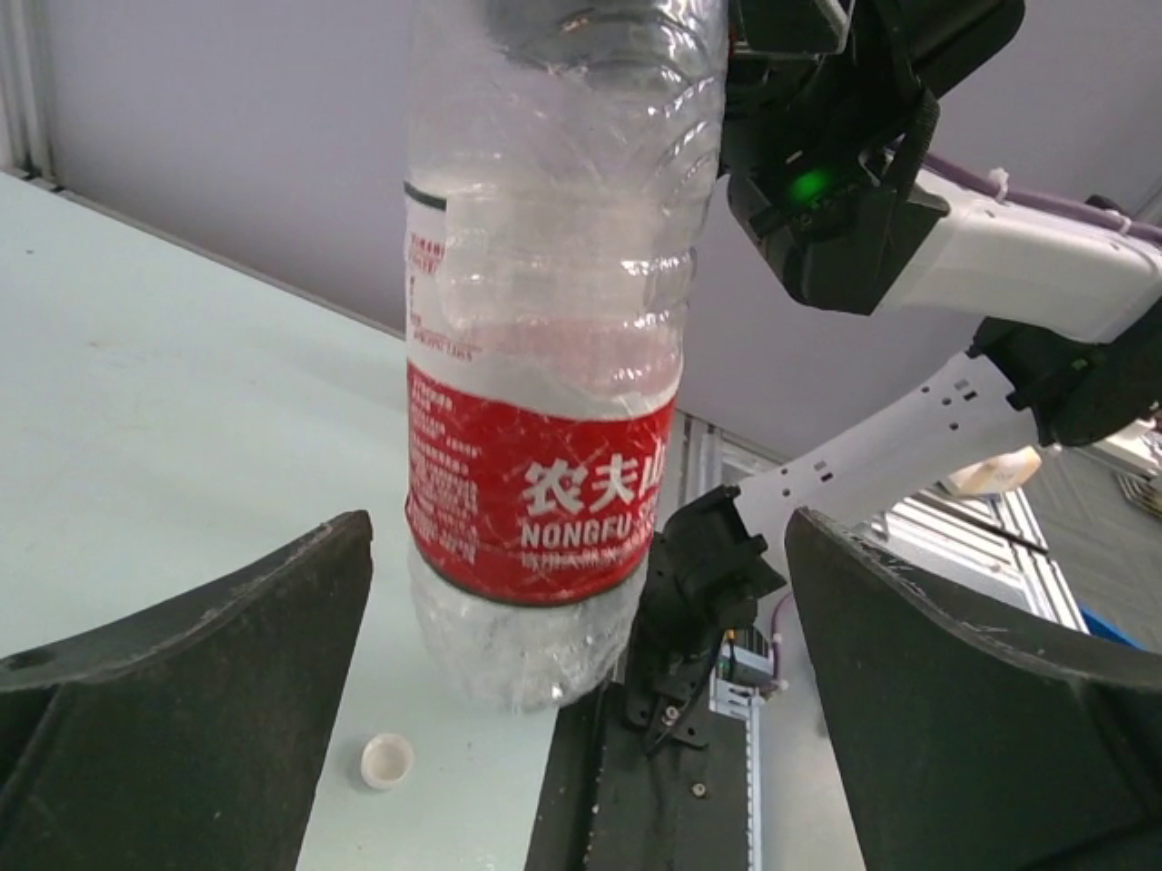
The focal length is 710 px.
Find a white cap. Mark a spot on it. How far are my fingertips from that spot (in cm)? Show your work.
Where the fingertips would meet: at (578, 525), depth ≈ 14.9 cm
White cap: at (389, 757), depth ≈ 45.2 cm
Forward = object depth − fingertip depth = 45.2 − 14.9 = 30.3 cm
Right of the fingertips ≈ -12.5 cm
Down from the fingertips ≈ 18.5 cm
Distance = √(forward² + right² + down²) = √(30.3² + (-12.5)² + 18.5²) = 37.6 cm
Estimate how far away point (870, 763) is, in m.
0.11
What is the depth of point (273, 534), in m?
0.53
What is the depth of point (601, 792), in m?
0.49
